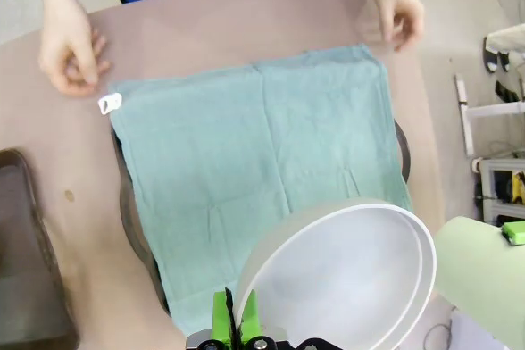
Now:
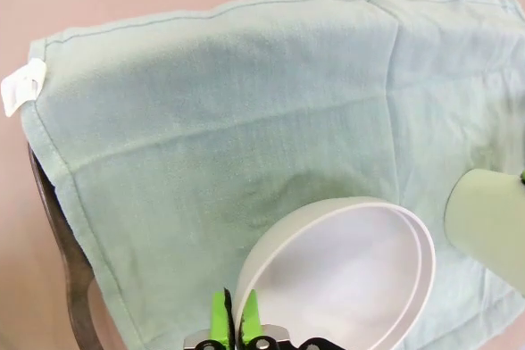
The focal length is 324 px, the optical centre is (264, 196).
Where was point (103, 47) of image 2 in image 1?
[143, 91]
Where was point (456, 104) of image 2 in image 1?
[307, 109]
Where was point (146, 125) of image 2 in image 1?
[159, 122]
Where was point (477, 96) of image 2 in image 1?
[322, 105]
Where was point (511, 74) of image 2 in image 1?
[349, 89]
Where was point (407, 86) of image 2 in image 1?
[274, 103]
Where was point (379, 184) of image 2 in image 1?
[263, 149]
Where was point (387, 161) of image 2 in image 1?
[266, 138]
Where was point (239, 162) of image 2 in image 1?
[196, 138]
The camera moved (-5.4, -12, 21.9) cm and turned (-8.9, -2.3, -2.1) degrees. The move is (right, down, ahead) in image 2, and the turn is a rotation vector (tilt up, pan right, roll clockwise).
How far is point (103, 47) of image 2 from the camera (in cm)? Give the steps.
Same point in image 1: (143, 91)
Lens distortion: too large to triangulate
Depth by eye ≈ 12.5 cm
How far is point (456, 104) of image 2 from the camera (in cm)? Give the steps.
Same point in image 1: (307, 109)
Lens distortion: too large to triangulate
Depth by eye ≈ 19.7 cm
